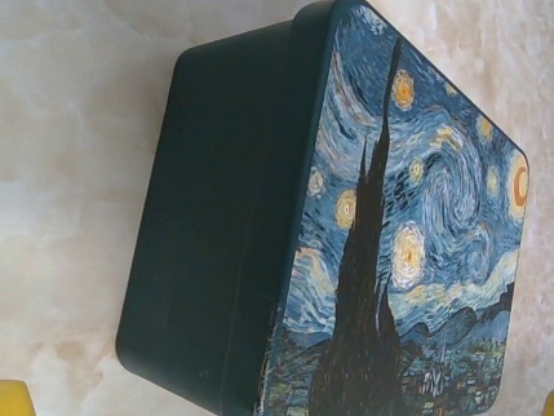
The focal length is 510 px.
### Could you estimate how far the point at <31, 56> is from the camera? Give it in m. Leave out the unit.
0.153

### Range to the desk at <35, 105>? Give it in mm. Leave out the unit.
155

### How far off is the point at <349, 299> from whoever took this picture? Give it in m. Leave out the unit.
0.149

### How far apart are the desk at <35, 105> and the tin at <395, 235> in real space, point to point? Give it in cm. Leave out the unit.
11.9

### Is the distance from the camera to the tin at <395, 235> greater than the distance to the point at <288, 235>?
yes

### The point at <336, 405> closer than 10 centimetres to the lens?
no

